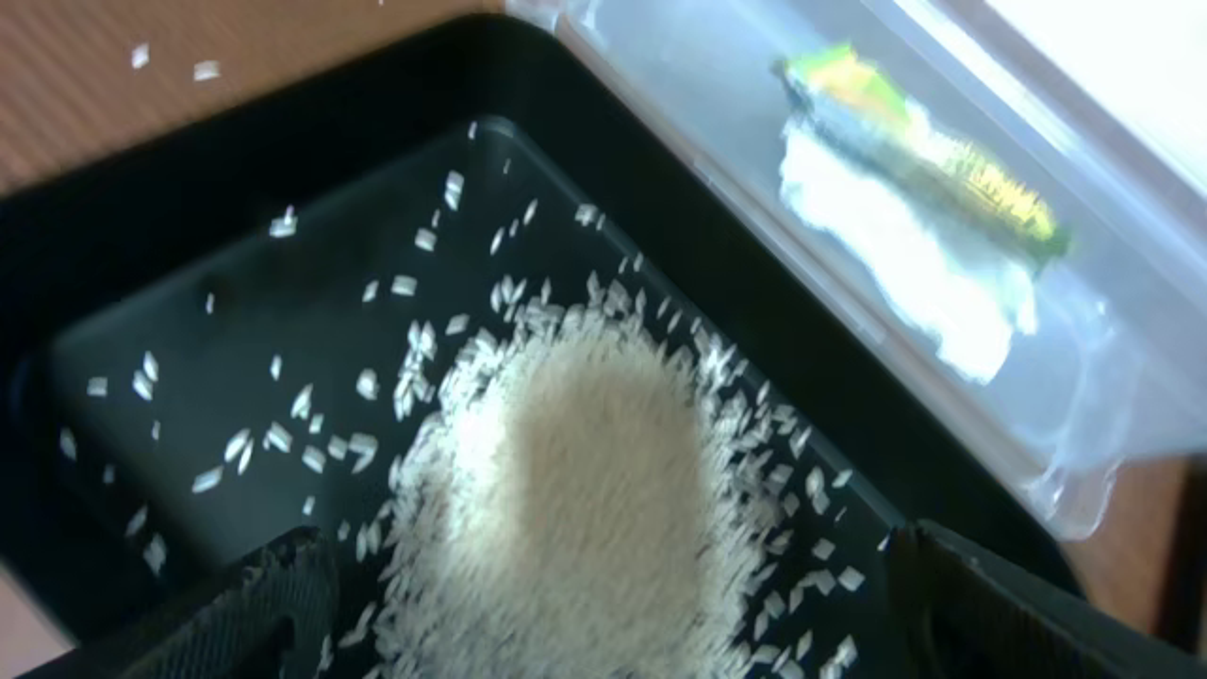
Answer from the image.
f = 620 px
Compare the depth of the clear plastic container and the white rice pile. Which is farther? Checking the clear plastic container against the white rice pile, the farther from the camera turns out to be the clear plastic container.
